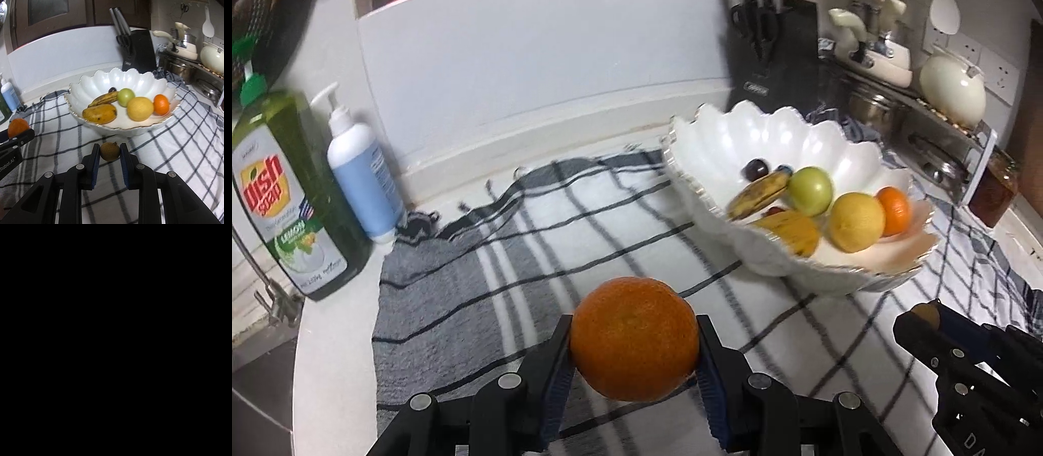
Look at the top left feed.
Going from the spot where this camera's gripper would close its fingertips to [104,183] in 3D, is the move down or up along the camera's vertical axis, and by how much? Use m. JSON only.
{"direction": "down", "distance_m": 0.074}

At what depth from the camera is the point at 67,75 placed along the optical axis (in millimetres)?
419

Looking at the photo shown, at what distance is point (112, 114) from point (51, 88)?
34.4cm

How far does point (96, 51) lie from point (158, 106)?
36.9 centimetres

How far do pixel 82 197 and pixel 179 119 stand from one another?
297 millimetres

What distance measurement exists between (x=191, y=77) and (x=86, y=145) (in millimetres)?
565

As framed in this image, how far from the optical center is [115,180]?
15.1cm

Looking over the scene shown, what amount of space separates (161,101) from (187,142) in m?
0.118

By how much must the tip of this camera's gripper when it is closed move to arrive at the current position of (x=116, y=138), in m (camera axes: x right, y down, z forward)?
(0.012, 0.013, 0.094)

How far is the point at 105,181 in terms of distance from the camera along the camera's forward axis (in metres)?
0.150

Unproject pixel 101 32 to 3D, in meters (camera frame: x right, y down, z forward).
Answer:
(-0.041, -0.350, 0.371)

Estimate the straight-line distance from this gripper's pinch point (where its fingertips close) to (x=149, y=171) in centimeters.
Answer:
6.8

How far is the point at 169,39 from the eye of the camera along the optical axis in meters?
0.331

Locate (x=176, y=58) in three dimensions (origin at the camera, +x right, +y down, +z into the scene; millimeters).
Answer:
(306, -262, 394)

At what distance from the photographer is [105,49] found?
0.428 meters

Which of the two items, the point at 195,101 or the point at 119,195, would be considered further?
the point at 195,101

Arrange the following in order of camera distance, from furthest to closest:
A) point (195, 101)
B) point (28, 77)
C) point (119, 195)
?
point (28, 77), point (195, 101), point (119, 195)

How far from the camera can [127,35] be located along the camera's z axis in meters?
0.320

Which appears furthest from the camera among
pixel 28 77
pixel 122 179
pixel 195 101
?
pixel 28 77

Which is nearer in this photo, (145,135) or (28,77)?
(145,135)

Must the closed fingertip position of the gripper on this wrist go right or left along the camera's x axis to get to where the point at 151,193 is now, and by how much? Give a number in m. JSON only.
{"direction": "right", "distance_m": 0.024}

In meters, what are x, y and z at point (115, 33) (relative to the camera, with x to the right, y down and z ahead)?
(0.018, -0.364, 0.393)

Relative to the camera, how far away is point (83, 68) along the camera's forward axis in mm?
444

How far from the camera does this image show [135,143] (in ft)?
0.685

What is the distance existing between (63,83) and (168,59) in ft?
1.706

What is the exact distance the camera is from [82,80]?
1.037 feet
